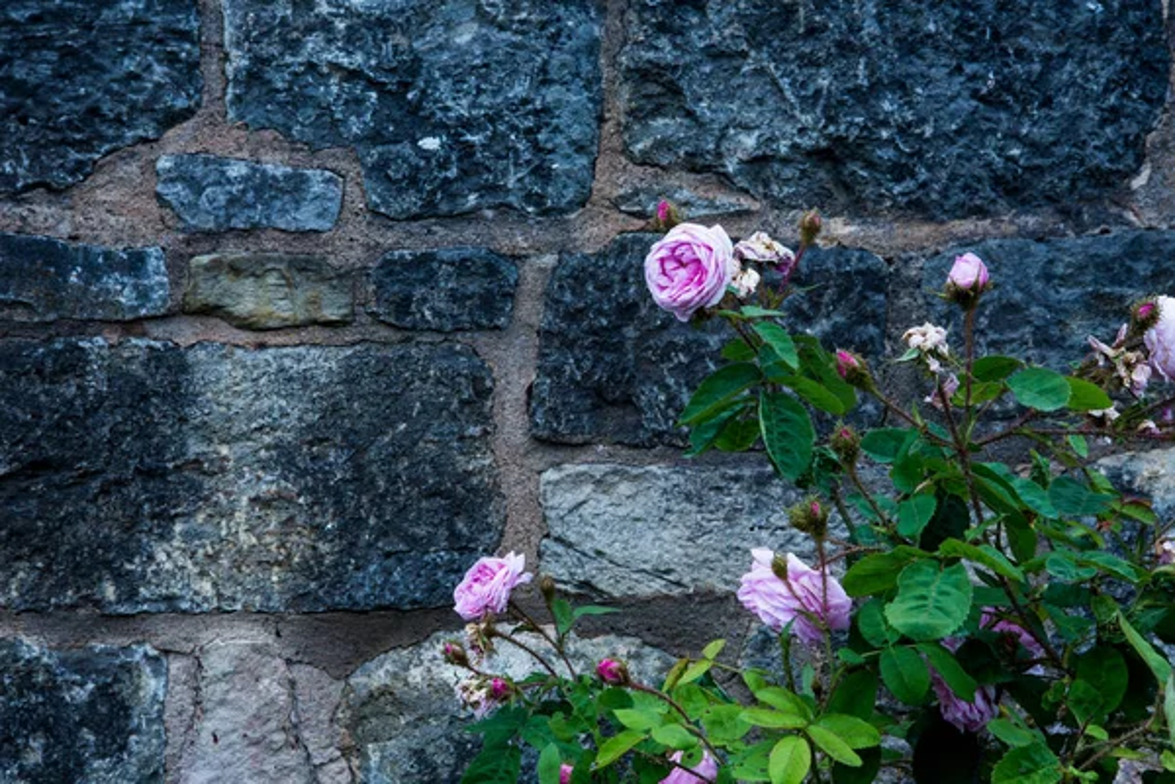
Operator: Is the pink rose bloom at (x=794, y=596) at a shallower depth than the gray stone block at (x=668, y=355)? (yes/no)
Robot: yes
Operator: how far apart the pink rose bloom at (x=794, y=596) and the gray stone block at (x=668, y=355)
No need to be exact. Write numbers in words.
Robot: thirty-five centimetres
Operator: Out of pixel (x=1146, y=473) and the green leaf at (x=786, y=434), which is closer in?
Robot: the green leaf at (x=786, y=434)
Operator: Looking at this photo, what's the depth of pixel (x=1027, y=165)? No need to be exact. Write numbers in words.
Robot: one hundred eighty centimetres
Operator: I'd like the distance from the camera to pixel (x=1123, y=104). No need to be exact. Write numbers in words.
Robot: one hundred eighty-one centimetres
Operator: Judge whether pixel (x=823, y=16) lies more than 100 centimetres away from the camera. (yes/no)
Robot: yes
